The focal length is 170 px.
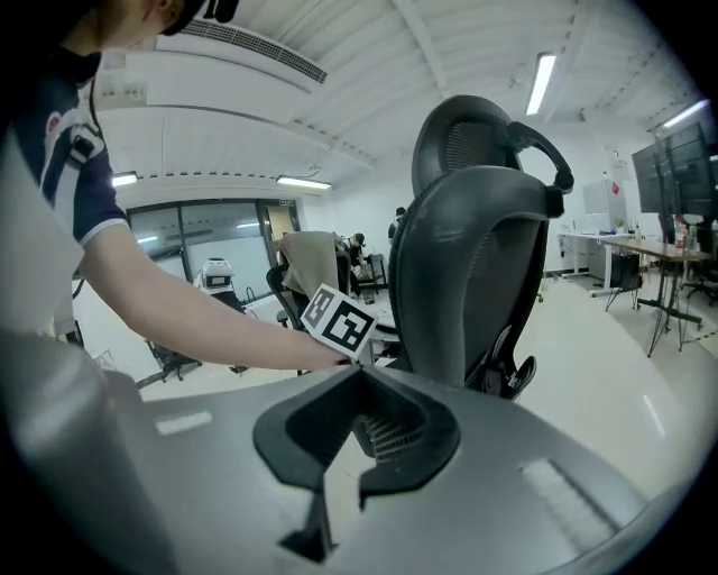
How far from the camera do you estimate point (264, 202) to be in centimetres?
316.6

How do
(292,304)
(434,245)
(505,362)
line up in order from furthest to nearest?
(292,304)
(505,362)
(434,245)

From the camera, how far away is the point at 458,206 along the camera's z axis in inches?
3.21

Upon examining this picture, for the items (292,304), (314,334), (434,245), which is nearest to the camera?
(434,245)

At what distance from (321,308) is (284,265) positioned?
78.8 cm

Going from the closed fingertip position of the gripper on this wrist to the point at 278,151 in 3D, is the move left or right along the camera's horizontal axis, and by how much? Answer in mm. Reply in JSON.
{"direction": "left", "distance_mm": 1337}

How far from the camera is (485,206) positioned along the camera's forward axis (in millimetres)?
82

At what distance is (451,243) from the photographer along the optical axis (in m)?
0.09

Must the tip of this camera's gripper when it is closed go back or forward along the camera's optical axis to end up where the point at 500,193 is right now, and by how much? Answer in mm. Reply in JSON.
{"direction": "back", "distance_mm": 24}

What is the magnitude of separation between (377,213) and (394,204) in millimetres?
428

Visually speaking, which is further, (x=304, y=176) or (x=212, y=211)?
(x=304, y=176)

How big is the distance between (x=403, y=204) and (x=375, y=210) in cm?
65.2

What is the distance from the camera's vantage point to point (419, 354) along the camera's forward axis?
108mm

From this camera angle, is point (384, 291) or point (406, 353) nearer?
point (406, 353)

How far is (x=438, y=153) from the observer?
0.514 feet

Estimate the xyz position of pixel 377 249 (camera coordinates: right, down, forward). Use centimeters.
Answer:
(33.1, -73.1, 380.5)

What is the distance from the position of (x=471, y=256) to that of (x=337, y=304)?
148 mm

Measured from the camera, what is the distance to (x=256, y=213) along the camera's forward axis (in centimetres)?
309.5

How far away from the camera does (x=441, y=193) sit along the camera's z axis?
0.08 metres

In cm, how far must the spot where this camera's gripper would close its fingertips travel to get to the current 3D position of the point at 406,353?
3.8

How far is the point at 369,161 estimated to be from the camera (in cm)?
312.8

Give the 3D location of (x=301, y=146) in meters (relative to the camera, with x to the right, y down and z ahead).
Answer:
(-0.994, -2.178, 2.206)

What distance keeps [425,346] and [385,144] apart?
3.71m

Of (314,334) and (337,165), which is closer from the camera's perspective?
(314,334)

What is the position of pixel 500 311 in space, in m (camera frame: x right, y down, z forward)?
(0.249, 0.054, 0.254)

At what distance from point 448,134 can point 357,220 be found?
3.94 metres

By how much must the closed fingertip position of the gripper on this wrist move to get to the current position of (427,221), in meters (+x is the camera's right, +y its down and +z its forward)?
(0.042, -0.085, -0.022)
